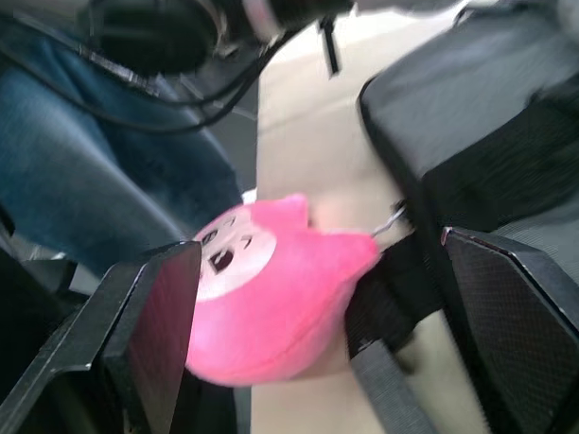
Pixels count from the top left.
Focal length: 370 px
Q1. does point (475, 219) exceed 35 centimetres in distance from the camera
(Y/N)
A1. N

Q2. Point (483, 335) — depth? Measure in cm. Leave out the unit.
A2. 8

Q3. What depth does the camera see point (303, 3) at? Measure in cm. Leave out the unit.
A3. 21

